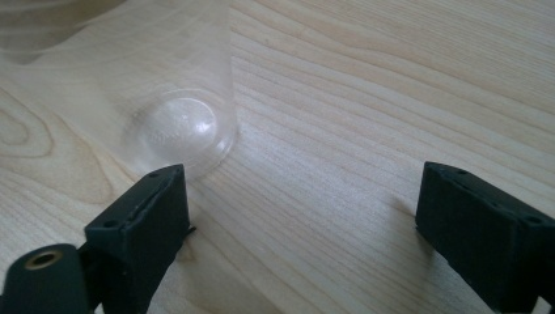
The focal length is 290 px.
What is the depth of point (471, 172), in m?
0.110
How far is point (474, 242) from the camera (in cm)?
6.7
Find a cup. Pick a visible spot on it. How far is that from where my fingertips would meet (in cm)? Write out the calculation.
Where the fingertips would meet: pixel (299, 173), depth ≈ 11.2 cm
Cup: pixel (121, 62), depth ≈ 14.1 cm
Forward = object depth - fingertip depth = 14.1 - 11.2 = 2.9 cm
Right of the fingertips ≈ -8.7 cm
Down from the fingertips ≈ -5.4 cm
Straight-line distance = √(forward² + right² + down²) = √(2.9² + (-8.7)² + (-5.4)²) = 10.6 cm
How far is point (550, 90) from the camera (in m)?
0.129
